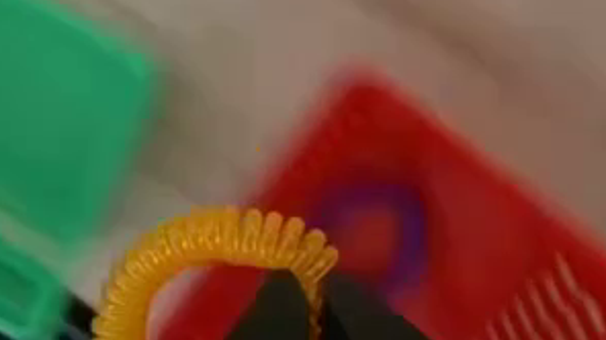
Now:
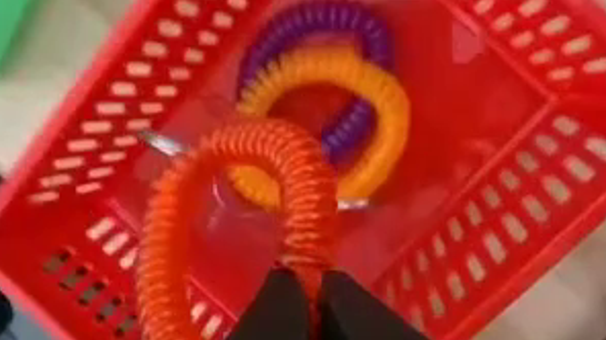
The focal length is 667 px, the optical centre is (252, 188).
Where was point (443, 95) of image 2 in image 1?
[468, 249]
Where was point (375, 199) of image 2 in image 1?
hidden
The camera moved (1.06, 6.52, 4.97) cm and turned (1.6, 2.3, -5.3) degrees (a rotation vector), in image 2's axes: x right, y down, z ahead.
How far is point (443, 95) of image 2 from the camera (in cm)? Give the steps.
In image 1: (468, 249)
Lens distortion: small
Corrected for the turn = (468, 249) rotated by (-1.6, -2.3, 5.3) degrees = (432, 285)
Parallax in y = 285 - 95 = 190 px
Pixels from centre = 285 - 188 = 97 px
Depth = (focal length × move down - pixels from centre × move ahead) / parallax = (667 × 6.52 - 97 × 4.97) / 190 = (4348.84 - 482.09) / 190 = 3866.75 / 190 = 20.4 cm
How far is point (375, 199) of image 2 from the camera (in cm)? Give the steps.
In image 1: hidden, so can't triangulate
Depth ≈ 21.5 cm
